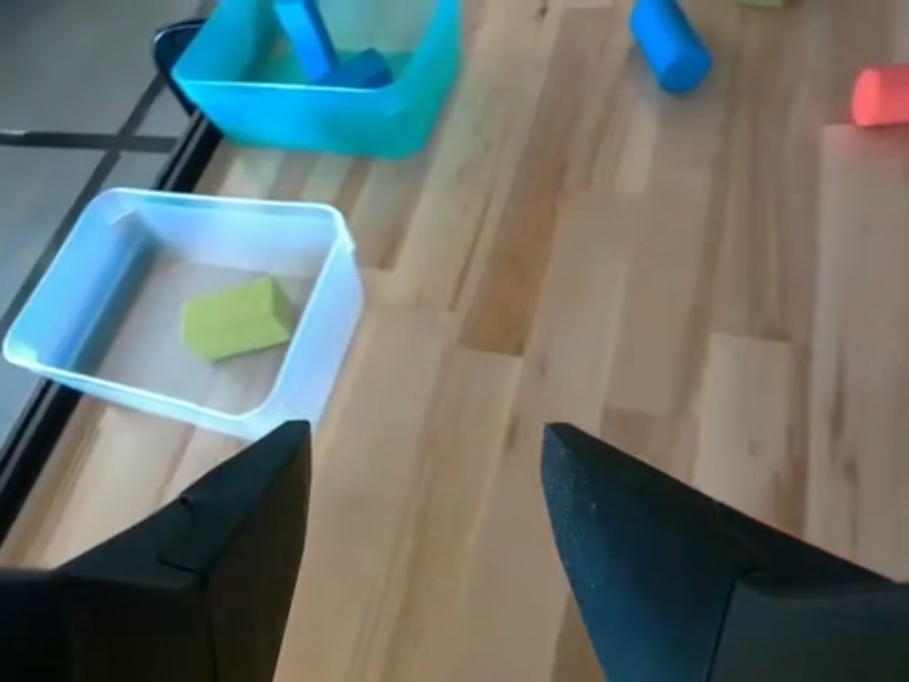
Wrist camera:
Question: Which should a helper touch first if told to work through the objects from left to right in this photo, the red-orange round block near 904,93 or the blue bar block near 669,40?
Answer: the blue bar block

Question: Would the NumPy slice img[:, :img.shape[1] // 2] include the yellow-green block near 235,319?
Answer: yes

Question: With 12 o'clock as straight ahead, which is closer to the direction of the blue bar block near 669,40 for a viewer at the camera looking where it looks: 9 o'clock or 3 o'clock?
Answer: 3 o'clock

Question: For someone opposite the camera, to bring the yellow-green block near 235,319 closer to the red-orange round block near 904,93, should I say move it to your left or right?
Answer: left

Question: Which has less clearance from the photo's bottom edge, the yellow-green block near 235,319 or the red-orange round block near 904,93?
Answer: the yellow-green block

